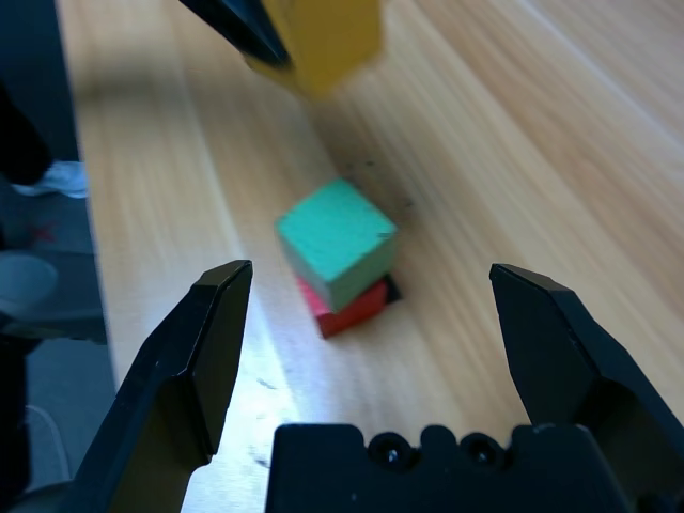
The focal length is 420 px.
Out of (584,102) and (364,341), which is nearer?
(364,341)

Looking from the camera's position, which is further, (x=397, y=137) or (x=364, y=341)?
(x=397, y=137)

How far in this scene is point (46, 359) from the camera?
3.559 feet

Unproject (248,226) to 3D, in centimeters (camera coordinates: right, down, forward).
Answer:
(-6.0, -2.0, 29.0)

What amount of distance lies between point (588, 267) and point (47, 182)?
1.498m

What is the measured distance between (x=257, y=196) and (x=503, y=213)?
169 mm

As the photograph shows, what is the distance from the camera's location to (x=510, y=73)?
1.122 ft

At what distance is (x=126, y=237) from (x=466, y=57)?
30.7 centimetres

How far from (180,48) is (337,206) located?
295 millimetres

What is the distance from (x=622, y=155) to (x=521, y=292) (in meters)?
0.249

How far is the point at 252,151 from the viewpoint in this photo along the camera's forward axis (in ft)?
1.059

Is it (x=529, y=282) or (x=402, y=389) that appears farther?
(x=402, y=389)

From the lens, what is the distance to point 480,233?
272 mm

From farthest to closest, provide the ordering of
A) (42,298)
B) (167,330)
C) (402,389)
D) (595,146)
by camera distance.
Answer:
(42,298)
(595,146)
(402,389)
(167,330)

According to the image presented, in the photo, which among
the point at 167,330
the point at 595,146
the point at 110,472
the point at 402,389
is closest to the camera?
the point at 110,472

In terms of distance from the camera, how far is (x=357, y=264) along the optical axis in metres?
0.187

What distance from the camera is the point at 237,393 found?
9.32 inches

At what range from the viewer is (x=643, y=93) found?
12.47 inches

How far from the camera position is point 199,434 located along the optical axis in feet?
0.296

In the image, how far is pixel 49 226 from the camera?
1278 mm

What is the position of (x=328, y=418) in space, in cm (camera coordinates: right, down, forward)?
(-0.4, 8.7, 22.5)

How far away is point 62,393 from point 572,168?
1199mm

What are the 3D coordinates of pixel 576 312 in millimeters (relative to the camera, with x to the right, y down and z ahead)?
(53, 13, 92)
